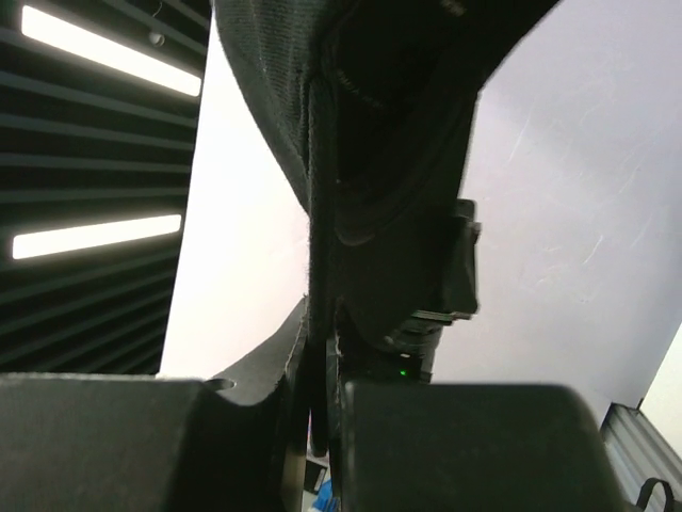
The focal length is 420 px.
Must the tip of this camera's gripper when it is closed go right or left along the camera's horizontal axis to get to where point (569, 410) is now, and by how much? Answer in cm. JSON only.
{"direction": "right", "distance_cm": 2.5}

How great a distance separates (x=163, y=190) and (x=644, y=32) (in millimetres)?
2660

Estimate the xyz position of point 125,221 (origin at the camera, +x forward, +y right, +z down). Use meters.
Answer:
(2.380, -1.241, -0.236)

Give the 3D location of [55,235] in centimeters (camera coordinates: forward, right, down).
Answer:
(197.3, -136.4, -13.0)

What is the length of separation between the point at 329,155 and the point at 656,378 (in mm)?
828

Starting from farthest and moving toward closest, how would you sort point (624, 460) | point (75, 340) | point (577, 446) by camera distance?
1. point (75, 340)
2. point (624, 460)
3. point (577, 446)

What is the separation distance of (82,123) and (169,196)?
0.785 m

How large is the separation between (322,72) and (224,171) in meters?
0.834

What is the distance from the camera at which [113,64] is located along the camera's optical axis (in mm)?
2148

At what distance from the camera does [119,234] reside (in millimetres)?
2337

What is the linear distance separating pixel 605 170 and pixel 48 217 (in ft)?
7.350

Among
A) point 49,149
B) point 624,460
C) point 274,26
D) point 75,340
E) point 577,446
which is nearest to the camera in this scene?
point 577,446

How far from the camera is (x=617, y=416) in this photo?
2.508 feet

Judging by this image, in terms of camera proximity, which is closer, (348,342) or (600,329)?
(348,342)

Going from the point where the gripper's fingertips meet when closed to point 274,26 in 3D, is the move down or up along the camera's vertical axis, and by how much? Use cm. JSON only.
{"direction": "up", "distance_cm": 7.1}

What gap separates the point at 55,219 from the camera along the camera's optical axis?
2.009 metres

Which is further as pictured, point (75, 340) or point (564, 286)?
point (75, 340)

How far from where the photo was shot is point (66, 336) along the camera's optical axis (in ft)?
6.869

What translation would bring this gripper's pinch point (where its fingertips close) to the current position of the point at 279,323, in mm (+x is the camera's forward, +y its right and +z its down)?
(763, -128, 117)

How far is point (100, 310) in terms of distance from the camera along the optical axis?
2.334 metres

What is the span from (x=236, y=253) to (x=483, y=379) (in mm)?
573

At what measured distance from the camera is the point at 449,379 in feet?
2.755

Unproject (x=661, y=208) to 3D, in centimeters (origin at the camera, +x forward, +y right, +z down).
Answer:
(68.1, 52.8, -8.9)

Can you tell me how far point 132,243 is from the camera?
2.522 meters

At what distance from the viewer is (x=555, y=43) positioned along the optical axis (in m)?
0.669

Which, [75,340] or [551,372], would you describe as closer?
[551,372]

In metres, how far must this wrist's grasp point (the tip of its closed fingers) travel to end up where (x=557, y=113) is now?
0.705
